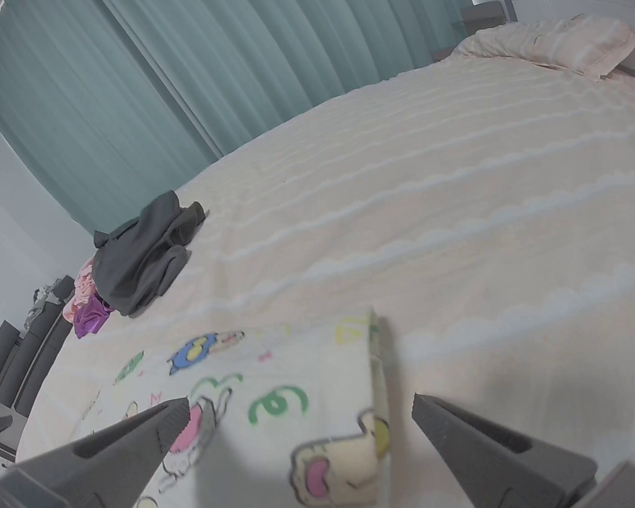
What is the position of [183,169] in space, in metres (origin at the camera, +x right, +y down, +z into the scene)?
(-0.876, -0.588, 1.392)

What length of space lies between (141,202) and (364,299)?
200.1 cm

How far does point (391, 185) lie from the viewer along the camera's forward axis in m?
0.232

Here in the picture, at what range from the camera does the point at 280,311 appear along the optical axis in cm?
17.0

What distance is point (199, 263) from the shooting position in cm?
30.0

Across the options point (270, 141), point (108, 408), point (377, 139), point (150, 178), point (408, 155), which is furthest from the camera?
point (150, 178)

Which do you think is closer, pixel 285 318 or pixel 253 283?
pixel 285 318

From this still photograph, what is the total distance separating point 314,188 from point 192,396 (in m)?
0.269

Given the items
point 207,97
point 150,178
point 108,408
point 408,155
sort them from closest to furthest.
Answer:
point 108,408
point 408,155
point 207,97
point 150,178

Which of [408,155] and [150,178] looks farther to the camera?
[150,178]

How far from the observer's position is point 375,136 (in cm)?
35.8

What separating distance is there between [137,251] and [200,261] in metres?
0.130

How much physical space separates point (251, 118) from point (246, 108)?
0.064 metres

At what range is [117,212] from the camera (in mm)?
1547

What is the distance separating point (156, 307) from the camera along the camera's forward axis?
27.8cm

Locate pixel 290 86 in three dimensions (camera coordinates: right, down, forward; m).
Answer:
(-0.128, -0.916, 1.143)

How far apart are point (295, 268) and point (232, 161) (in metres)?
0.819

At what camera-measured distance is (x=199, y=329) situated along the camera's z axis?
7.72 inches

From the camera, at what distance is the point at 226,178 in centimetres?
65.0

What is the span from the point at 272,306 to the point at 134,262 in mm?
288

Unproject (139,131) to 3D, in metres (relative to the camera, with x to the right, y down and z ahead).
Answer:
(-1.112, -0.836, 1.187)

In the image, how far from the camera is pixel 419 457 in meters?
0.072
